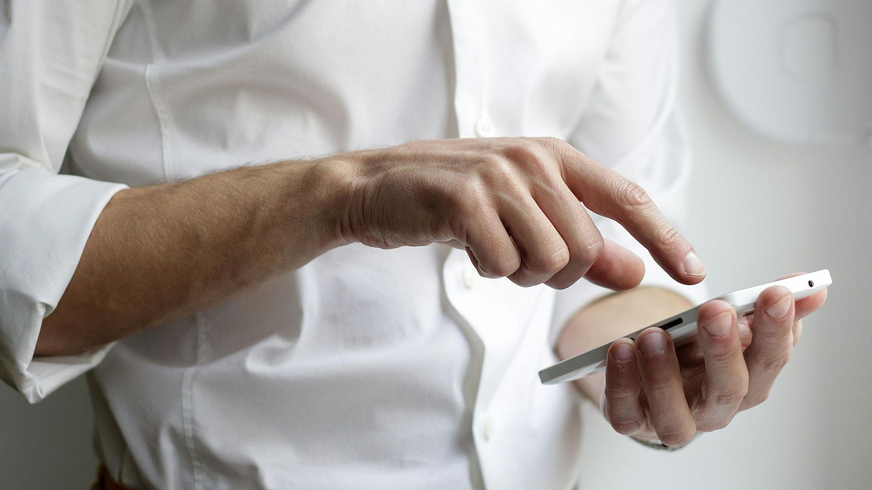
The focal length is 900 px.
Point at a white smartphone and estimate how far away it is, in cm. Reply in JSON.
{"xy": [683, 326], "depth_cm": 38.6}
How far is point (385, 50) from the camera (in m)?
0.493
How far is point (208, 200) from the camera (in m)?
0.427
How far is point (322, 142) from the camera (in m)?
0.494
